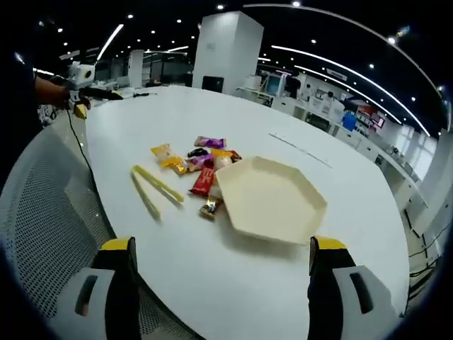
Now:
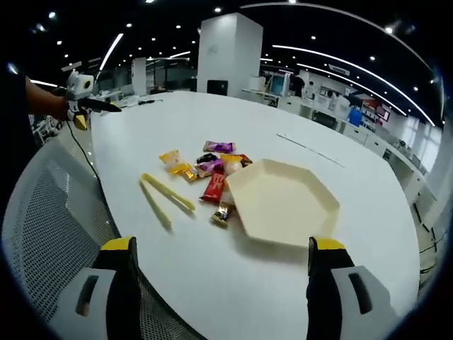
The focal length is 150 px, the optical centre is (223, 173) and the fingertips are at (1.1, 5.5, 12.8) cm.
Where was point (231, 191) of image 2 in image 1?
[220, 185]
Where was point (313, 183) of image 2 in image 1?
[302, 182]
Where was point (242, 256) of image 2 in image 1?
[229, 249]
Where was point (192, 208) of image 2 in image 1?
[181, 200]
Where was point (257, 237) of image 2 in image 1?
[244, 231]
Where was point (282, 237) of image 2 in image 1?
[269, 232]
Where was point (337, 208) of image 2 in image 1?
[324, 207]
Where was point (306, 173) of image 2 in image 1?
[294, 171]
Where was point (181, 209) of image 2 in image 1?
[170, 201]
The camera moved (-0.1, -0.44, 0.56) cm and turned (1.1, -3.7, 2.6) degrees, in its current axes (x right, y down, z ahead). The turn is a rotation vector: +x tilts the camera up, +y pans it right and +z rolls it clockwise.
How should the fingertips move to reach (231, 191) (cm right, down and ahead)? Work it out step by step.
Match in image 1: (220, 185)
Lens distortion: small
With the camera's turn undone = (220, 185) rotated by (-1.1, 3.7, -2.6) degrees = (230, 188)
Disparity in y = 188 - 191 = -3 px, too small to triangulate
Depth ≈ 22.9 cm
Right of the camera ≈ 1.3 cm
Down from the camera ≈ 2.9 cm
Offset = (right, down, depth) - fingertips = (1.3, 2.9, 22.9) - (1.1, 5.5, 12.8) = (0.2, -2.6, 10.1) cm
Between the fingers? no
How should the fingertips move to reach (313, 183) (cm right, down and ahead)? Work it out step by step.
Match in image 1: (302, 182)
Lens distortion: too large to triangulate
Depth ≈ 27.9 cm
Right of the camera ≈ 19.4 cm
Down from the camera ≈ 2.3 cm
Offset = (right, down, depth) - fingertips = (19.4, 2.3, 27.9) - (1.1, 5.5, 12.8) = (18.3, -3.2, 15.1) cm
Between the fingers? no
